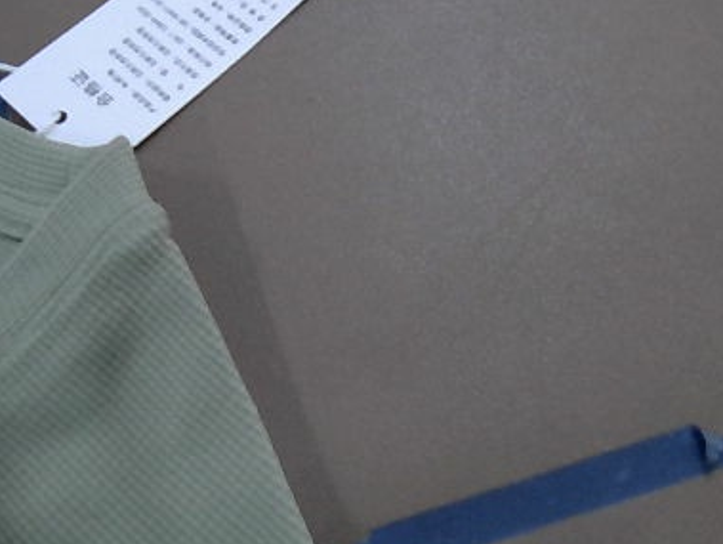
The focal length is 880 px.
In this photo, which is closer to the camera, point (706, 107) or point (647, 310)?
point (647, 310)

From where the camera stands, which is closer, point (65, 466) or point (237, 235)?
point (65, 466)

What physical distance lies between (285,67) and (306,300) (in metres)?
0.065

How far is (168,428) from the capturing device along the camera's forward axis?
18.1cm

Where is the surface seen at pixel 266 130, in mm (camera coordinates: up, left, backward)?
(34, 23, -217)

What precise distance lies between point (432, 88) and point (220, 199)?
2.28 inches

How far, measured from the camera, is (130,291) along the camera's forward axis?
0.627ft

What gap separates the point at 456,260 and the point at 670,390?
0.052m

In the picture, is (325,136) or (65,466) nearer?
(65,466)

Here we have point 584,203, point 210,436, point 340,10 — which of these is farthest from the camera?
point 340,10

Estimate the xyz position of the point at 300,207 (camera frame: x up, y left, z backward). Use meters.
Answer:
(0.015, 0.014, -0.206)

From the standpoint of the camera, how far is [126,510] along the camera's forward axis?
17.5 cm

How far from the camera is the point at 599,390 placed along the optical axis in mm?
183

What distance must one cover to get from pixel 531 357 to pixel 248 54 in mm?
105

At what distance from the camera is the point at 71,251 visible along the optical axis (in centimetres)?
19.6

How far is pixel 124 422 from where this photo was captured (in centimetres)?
18.3

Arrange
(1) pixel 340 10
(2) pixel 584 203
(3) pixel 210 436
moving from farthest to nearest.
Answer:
1. (1) pixel 340 10
2. (2) pixel 584 203
3. (3) pixel 210 436

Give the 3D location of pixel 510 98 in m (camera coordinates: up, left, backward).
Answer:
(0.041, -0.035, -0.216)

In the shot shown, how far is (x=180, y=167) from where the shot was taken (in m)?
0.214

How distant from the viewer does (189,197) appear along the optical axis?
0.210 metres

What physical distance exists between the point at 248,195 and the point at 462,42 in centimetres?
6.6

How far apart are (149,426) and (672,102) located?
0.140 metres

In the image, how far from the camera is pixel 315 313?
19.2 cm
